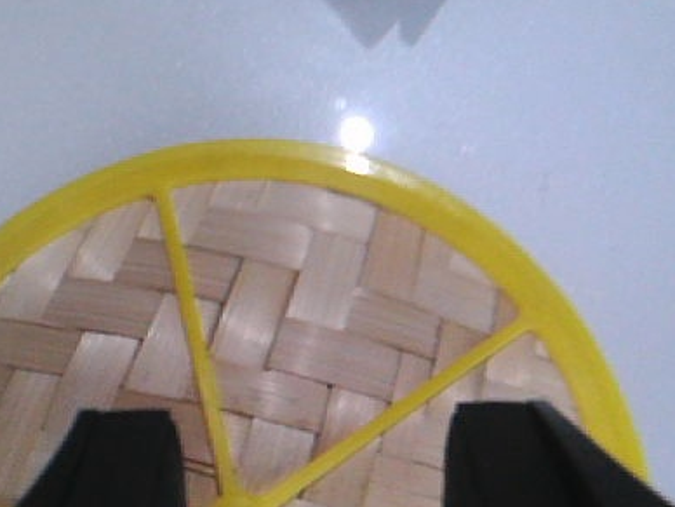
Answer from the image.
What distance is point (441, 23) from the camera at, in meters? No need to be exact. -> 0.43 m.
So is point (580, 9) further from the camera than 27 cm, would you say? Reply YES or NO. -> YES.
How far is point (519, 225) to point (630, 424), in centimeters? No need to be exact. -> 17 cm.
